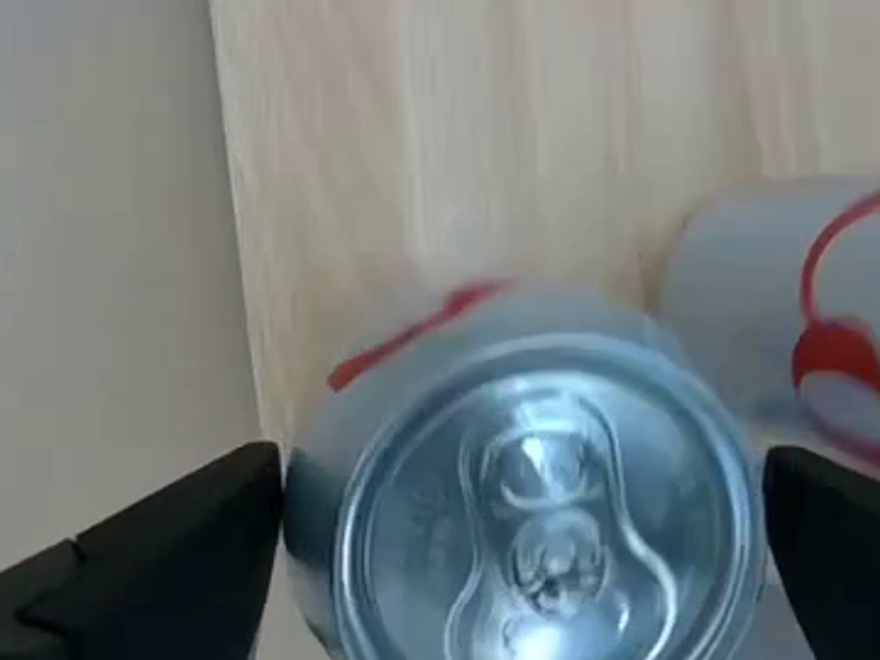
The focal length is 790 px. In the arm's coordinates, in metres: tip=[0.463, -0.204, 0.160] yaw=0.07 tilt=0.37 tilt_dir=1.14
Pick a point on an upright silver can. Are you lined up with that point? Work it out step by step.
Upright silver can: pixel (521, 514)
Spot straight below the gripper: (529, 477)
Error right in the image ~ -0.006 m
Error up in the image ~ -0.001 m
Image right, in the arm's axes = (cos(yaw), sin(yaw)) = (cos(0.07), sin(0.07)) = (0.998, 0.070)
Image up, in the arm's axes = (-sin(yaw), cos(yaw)) = (-0.070, 0.998)
Move = error right * image right + error up * image up = -0.006 * (0.998, 0.070) + (-0.001) * (-0.070, 0.998) = (-0.006, -0.001) m
New position = tip + move = (0.463, -0.204) + (-0.006, -0.001) = (0.457, -0.205) m
Distance to move = sqrt((-0.006)**2 + (-0.001)**2) = 0.006 m
Lined up (within 0.02 m)? 0.006 < 0.02, so yes
